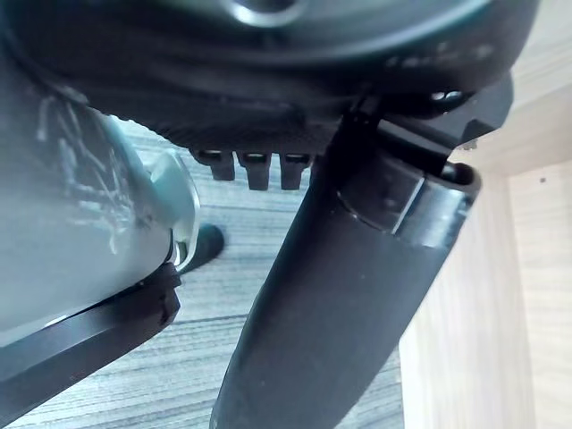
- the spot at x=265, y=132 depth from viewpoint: 7.2 cm
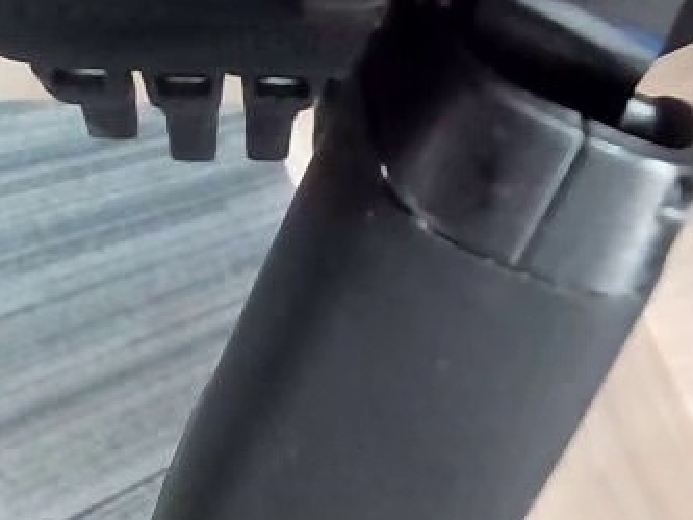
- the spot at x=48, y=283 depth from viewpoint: 57.9 cm
